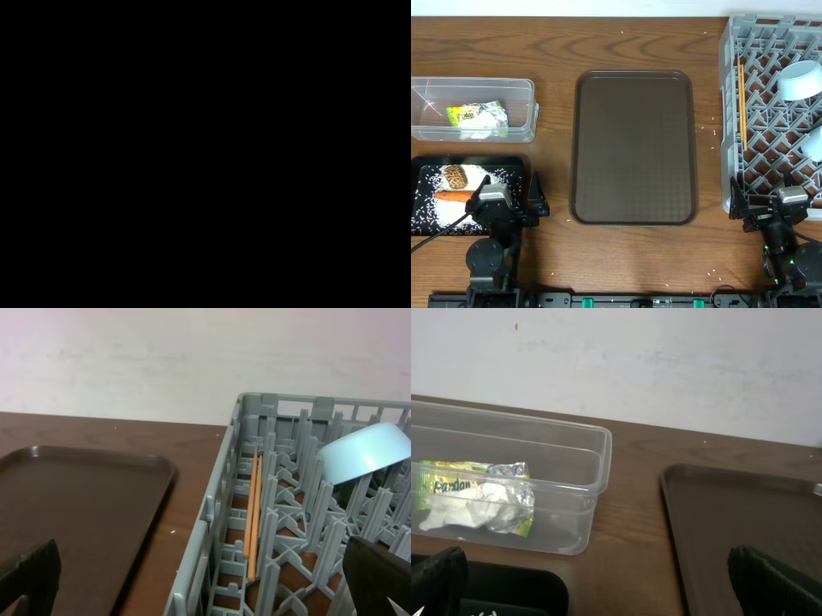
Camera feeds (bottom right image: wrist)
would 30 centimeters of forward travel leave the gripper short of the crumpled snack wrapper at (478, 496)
nope
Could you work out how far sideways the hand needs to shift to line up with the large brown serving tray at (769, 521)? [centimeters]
23.3 centimeters to the right
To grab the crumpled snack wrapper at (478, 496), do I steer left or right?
left
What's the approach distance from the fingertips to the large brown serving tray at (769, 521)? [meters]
about 0.235 meters
